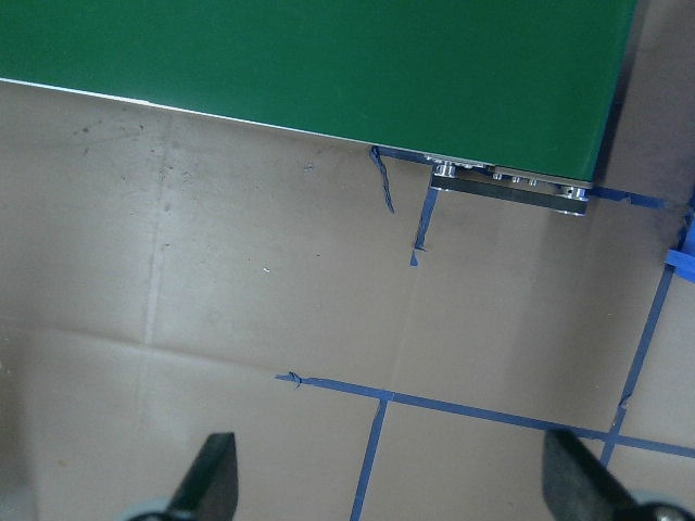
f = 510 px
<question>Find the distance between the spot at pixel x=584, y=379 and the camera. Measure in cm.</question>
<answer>50.4 centimetres.</answer>
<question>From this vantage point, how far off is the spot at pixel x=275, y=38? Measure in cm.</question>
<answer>38.5 centimetres.</answer>
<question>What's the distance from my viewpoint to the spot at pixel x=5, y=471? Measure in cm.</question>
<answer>54.5 centimetres.</answer>
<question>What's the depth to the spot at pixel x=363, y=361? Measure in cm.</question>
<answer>50.8 centimetres.</answer>
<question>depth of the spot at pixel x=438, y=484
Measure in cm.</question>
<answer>53.1 centimetres.</answer>
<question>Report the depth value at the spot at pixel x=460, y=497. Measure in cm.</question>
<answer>53.4 centimetres.</answer>
